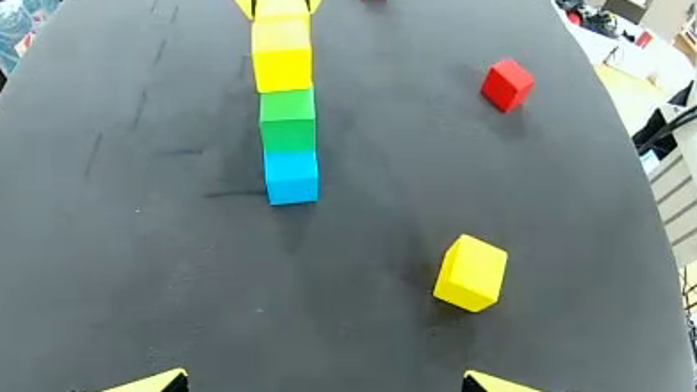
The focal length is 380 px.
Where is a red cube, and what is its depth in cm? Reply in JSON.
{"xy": [507, 88], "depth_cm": 25.8}
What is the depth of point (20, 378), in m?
0.184
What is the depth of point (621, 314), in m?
0.211
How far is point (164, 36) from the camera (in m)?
0.309
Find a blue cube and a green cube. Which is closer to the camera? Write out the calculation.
Blue cube: at (293, 170), depth ≈ 21.3 cm
Green cube: at (284, 111), depth ≈ 19.2 cm
Comparison: 19.2 < 21.3
Closer: green cube
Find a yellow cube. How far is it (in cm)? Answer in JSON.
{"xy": [471, 277], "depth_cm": 19.2}
